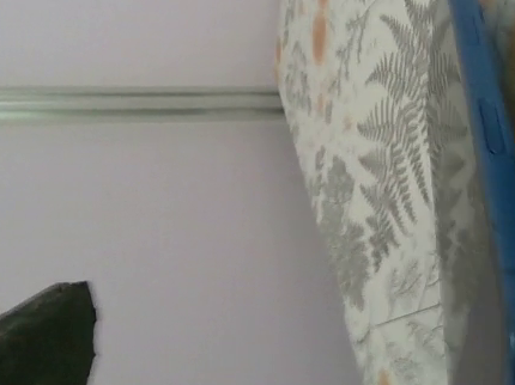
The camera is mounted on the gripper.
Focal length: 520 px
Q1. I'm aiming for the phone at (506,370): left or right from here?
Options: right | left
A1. right

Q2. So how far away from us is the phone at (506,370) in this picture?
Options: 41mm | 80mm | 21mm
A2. 80mm

